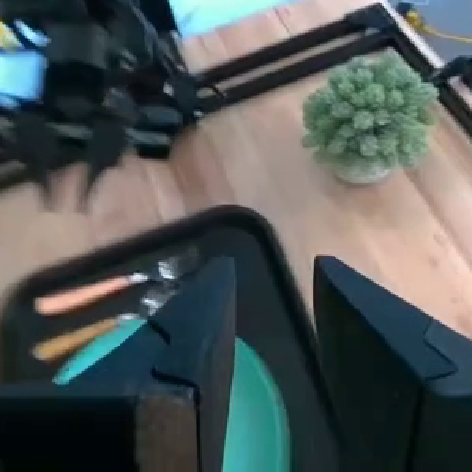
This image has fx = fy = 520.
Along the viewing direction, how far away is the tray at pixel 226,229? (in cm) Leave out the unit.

63.9

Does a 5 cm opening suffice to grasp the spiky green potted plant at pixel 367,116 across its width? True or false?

False

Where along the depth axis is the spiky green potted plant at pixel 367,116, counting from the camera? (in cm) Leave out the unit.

54.6

